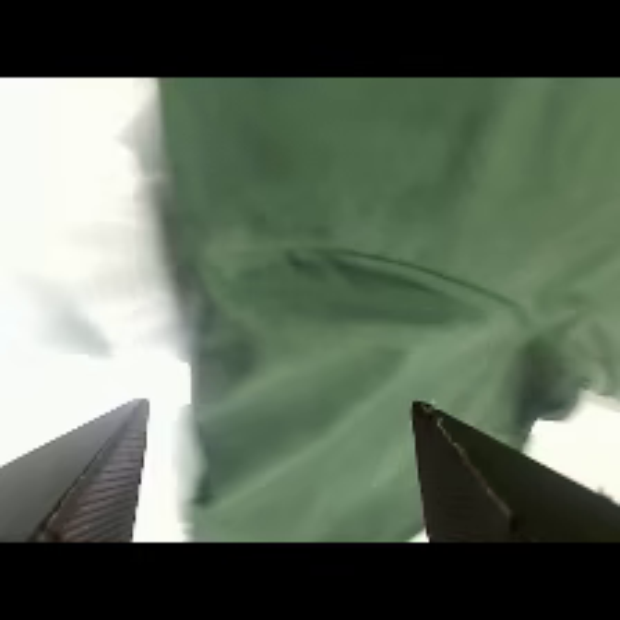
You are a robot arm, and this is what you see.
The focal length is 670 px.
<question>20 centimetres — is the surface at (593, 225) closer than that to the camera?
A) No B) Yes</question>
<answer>A</answer>
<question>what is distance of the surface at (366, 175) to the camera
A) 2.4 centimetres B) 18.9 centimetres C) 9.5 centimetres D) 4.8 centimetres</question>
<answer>B</answer>
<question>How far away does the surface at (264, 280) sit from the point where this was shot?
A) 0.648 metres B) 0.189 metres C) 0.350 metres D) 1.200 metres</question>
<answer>B</answer>
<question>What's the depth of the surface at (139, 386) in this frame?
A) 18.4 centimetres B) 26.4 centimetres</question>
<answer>A</answer>
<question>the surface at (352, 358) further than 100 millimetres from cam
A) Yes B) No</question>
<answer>A</answer>
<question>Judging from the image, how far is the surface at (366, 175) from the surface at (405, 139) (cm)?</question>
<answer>1.5 centimetres</answer>
